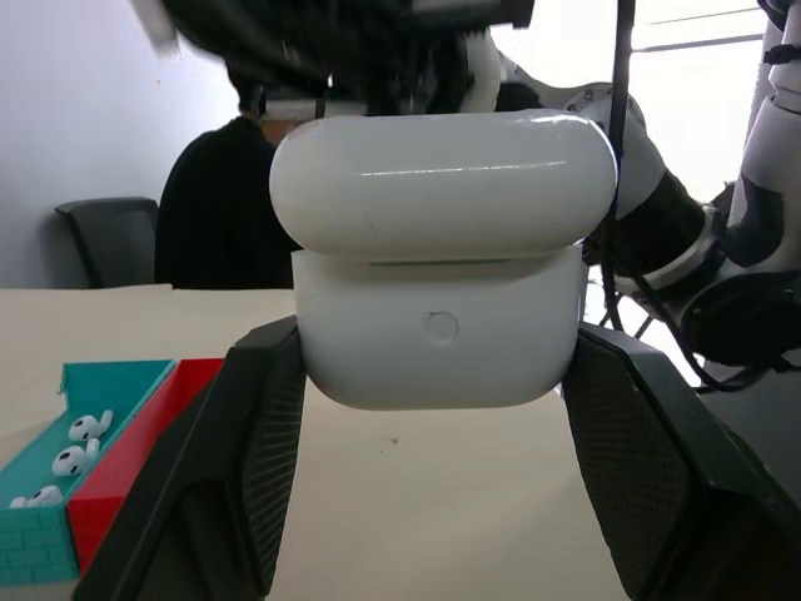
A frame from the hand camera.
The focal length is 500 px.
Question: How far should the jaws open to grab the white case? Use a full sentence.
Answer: The white case measures 1.9 inches across.

